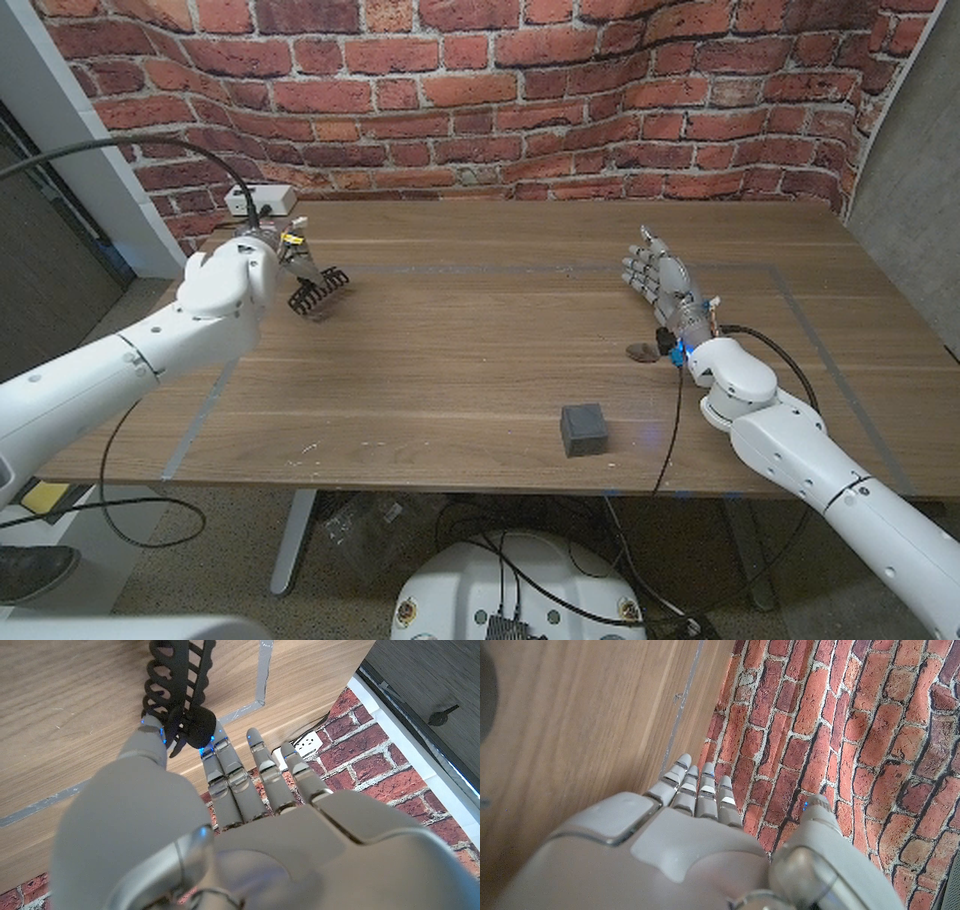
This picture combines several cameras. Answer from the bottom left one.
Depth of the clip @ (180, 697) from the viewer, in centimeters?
13.9 centimeters
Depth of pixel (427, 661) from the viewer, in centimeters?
105.1 centimeters
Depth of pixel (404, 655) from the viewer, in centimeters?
114.4 centimeters
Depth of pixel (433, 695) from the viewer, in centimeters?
108.4 centimeters
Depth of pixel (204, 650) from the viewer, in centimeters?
13.4 centimeters
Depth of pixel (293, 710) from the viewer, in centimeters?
34.5 centimeters
